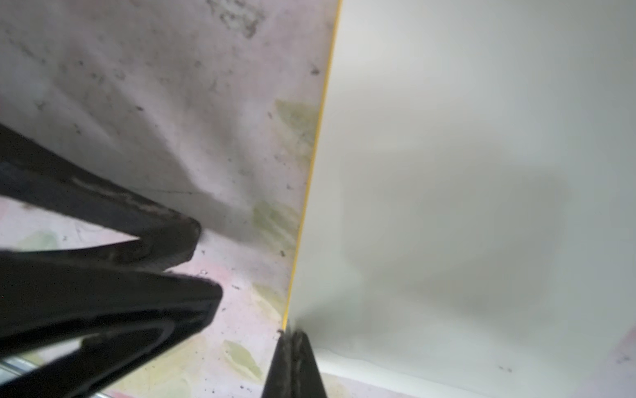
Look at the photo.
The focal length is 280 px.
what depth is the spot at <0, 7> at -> I'd estimate 0.064 meters.
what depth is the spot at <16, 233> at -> I'd estimate 0.100 meters.
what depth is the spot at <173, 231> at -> I'd estimate 0.080 meters.
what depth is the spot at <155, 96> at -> I'd estimate 0.073 meters.
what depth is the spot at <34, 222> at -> I'd estimate 0.097 meters.
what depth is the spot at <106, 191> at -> I'd estimate 0.065 meters.
